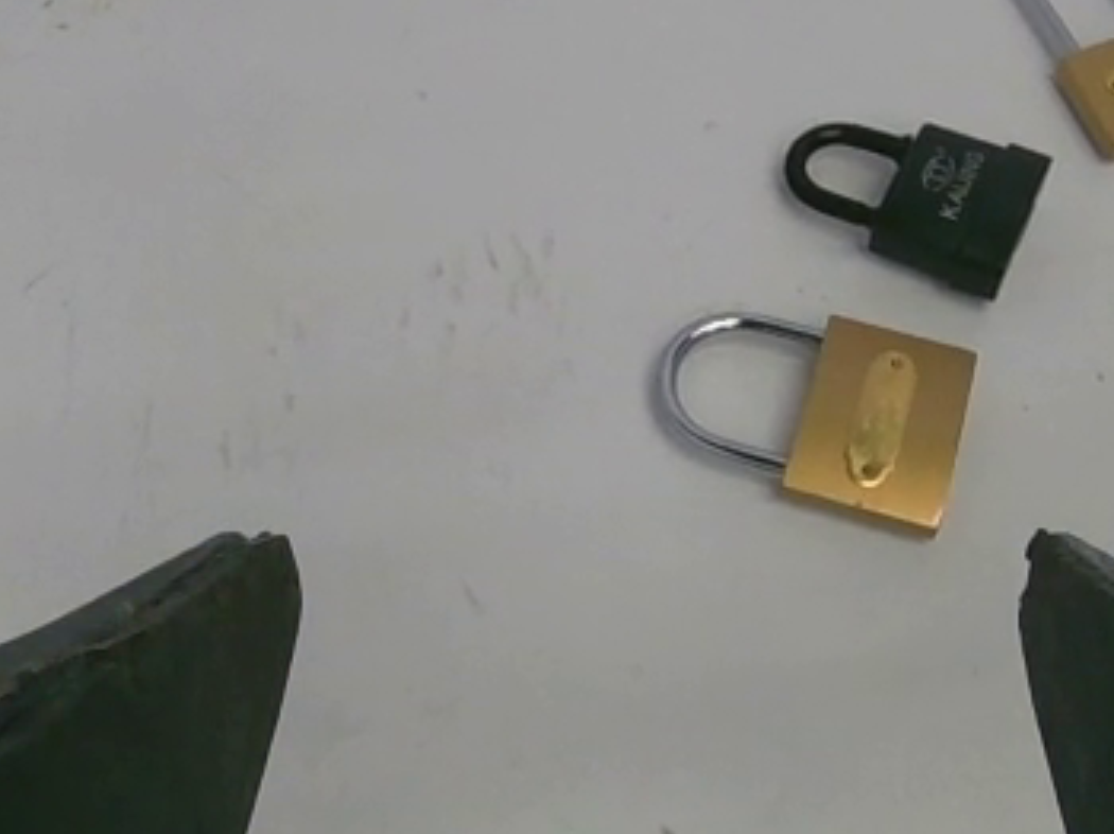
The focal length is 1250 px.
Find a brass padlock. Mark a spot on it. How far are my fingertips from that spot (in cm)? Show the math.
Where the fingertips would meet: pixel (651, 559), depth ≈ 14.9 cm
Brass padlock: pixel (886, 402), depth ≈ 39.6 cm
Ahead = object depth − fingertip depth = 39.6 − 14.9 = 24.7 cm
Right of the fingertips ≈ 7.4 cm
Down from the fingertips ≈ -2.0 cm
Total distance = √(ahead² + right² + down²) = √(24.7² + 7.4² + (-2.0)²) = 25.9 cm
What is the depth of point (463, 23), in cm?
49.4
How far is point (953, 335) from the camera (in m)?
0.428
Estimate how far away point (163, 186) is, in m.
0.454
